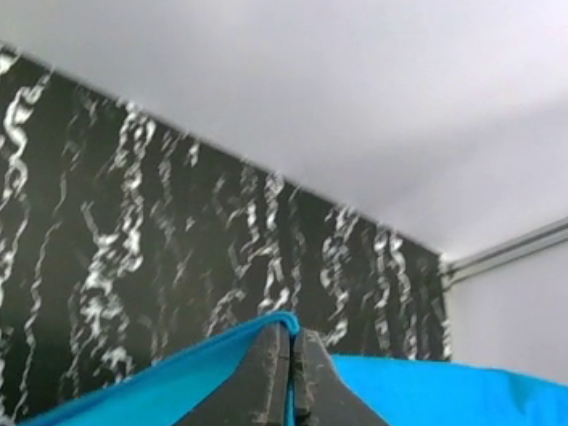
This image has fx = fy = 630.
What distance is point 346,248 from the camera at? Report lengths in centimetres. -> About 95.0 cm
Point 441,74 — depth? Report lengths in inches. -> About 28.7 in
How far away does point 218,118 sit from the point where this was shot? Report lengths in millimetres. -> About 812 mm
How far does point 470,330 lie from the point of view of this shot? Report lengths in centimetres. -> About 108.2 cm
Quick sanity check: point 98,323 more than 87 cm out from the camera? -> No
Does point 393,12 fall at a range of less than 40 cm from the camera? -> No
